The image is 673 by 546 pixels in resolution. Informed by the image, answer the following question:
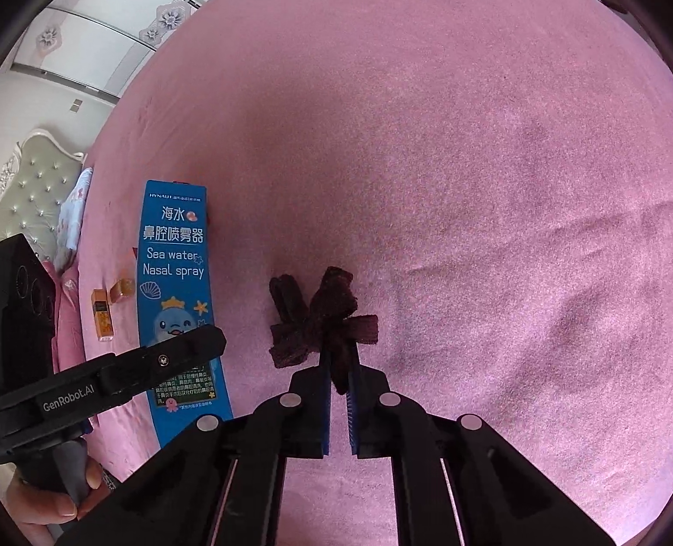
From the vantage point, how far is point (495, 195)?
125mm

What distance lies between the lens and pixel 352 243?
0.536 ft

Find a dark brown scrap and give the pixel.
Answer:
[323, 325]

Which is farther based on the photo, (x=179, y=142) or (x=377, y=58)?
(x=179, y=142)

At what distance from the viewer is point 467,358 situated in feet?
0.410

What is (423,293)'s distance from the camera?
0.461ft

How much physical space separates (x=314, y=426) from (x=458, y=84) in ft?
0.689

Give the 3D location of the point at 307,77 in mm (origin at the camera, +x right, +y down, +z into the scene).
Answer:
(-27, -185, 200)

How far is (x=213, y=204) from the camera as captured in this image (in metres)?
0.236

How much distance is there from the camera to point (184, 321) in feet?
0.380

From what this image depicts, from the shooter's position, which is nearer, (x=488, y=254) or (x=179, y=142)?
(x=488, y=254)

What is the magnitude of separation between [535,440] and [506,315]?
0.079 m

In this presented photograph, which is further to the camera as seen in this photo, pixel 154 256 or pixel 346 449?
pixel 346 449

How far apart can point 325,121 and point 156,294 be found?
16.9 centimetres

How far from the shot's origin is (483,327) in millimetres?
123

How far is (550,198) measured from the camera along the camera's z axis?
10.8cm

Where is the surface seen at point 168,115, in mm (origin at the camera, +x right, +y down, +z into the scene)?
(-309, -296, 357)

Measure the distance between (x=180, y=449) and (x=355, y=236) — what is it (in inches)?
5.61

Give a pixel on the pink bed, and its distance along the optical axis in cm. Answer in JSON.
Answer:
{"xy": [488, 187], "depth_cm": 12.7}
